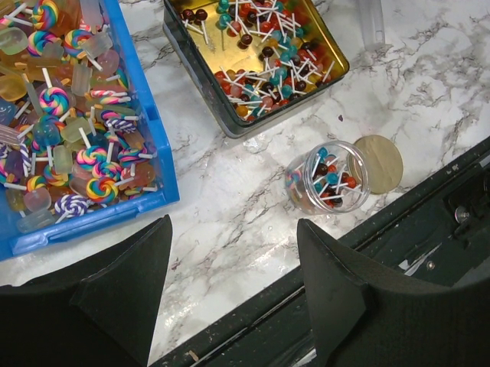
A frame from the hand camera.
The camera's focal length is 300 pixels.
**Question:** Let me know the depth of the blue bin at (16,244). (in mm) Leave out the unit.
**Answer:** 240

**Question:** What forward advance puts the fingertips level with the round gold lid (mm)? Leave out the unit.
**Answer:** 215

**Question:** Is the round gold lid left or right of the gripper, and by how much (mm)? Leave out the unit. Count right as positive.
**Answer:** 198

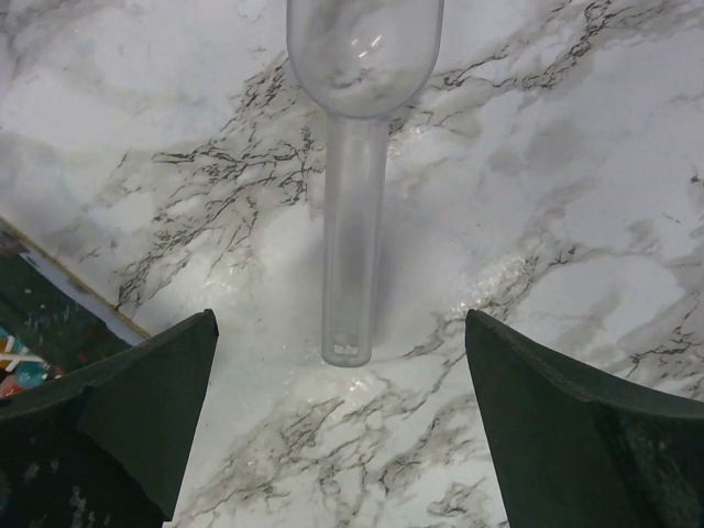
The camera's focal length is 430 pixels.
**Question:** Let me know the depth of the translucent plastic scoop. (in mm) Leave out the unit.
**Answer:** 199

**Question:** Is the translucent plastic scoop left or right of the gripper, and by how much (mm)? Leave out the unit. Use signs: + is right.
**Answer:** 10

